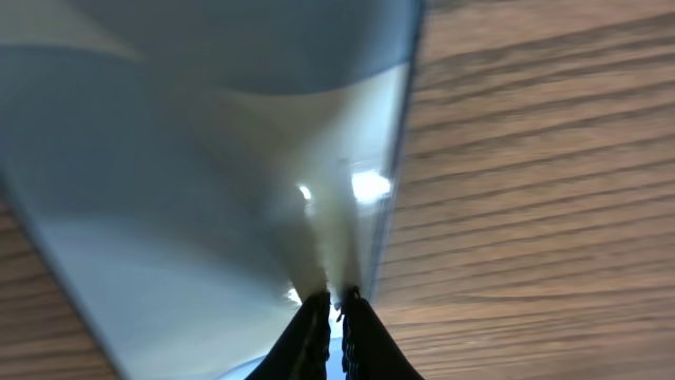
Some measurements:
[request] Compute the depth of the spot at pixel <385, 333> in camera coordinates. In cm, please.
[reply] Approx. 7.2 centimetres
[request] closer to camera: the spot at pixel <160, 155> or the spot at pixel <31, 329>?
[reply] The spot at pixel <160, 155>
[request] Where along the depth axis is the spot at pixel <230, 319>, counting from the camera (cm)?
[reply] Approx. 10.6 centimetres
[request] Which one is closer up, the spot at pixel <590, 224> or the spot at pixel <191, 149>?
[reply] The spot at pixel <191, 149>
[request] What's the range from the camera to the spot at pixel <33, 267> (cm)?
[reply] Approx. 8.6 centimetres
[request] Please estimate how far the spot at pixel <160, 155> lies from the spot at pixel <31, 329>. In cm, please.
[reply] Approx. 7.6 centimetres
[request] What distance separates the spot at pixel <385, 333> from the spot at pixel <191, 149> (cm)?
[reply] Approx. 5.6 centimetres
